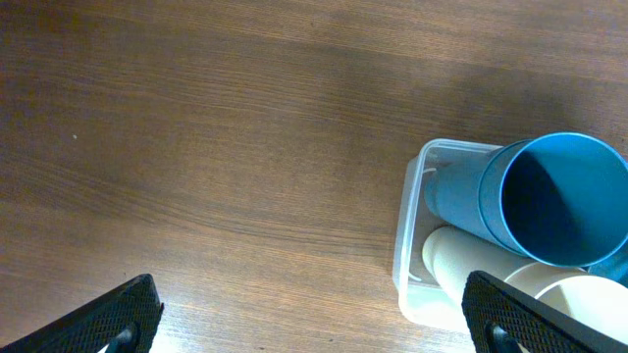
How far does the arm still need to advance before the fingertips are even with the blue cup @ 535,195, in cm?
Around 18.4 cm to go.
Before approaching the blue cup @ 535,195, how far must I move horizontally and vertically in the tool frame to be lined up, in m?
It's 0.204 m to the right and 0.072 m down in the gripper's frame.
